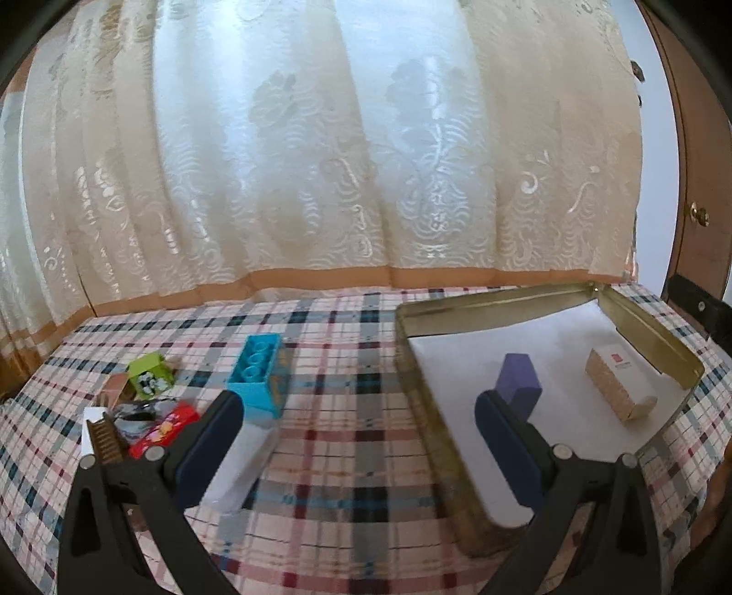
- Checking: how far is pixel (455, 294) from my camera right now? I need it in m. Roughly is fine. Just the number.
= 0.35
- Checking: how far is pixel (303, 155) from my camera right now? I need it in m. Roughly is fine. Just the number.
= 0.28
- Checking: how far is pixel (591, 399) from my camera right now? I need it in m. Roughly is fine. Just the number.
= 0.17
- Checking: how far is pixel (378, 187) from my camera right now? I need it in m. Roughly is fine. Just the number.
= 0.31
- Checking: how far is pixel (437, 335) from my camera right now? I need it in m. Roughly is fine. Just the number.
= 0.26
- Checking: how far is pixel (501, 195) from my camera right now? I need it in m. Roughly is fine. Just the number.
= 0.30
